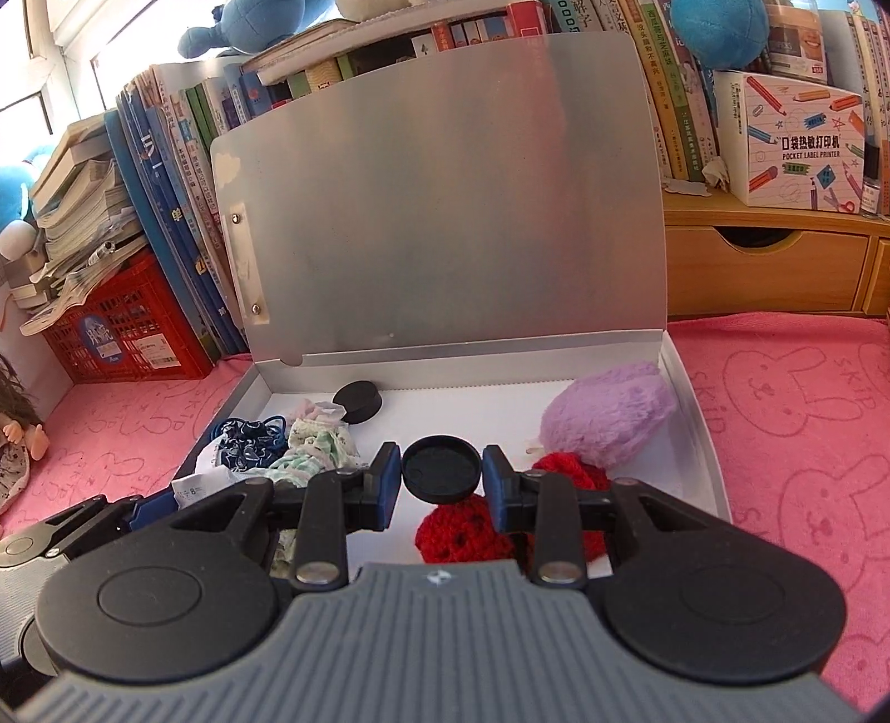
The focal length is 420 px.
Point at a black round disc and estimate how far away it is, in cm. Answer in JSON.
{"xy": [440, 468], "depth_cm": 13.4}
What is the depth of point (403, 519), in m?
0.202
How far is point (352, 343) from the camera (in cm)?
29.8
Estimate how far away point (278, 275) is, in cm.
29.1
